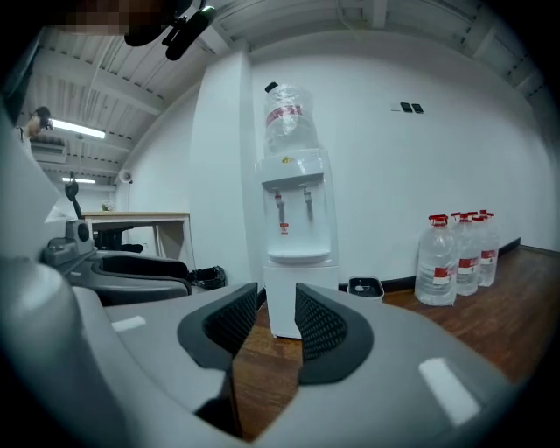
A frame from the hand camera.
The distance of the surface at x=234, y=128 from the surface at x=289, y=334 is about one hundred twenty-four centimetres.
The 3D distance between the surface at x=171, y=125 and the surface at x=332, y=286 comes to two hundred seventy-three centimetres.
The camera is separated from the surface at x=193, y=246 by ninety centimetres.
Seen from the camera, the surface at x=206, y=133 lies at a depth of eighty-seven centimetres.
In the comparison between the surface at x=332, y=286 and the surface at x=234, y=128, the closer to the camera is the surface at x=332, y=286.
